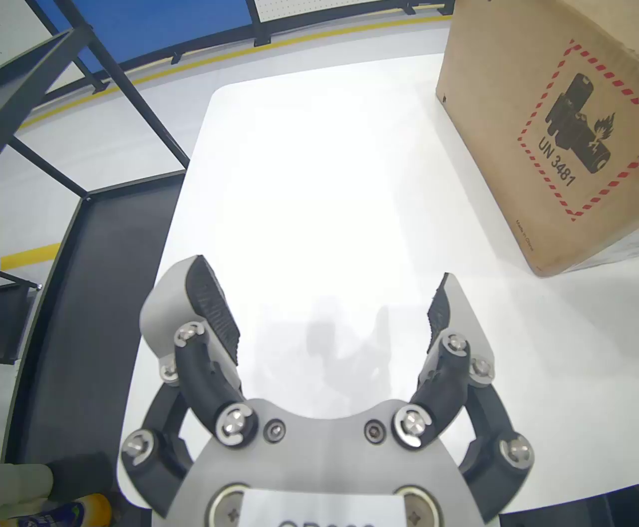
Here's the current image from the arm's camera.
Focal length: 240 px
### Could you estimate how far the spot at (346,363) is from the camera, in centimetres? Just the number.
21.4

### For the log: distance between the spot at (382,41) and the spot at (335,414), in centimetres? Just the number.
226.2

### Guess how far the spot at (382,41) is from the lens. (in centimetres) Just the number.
161.3

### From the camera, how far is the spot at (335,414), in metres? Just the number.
0.200

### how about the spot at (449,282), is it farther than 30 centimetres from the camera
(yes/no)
no

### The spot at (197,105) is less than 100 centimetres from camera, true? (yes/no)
no

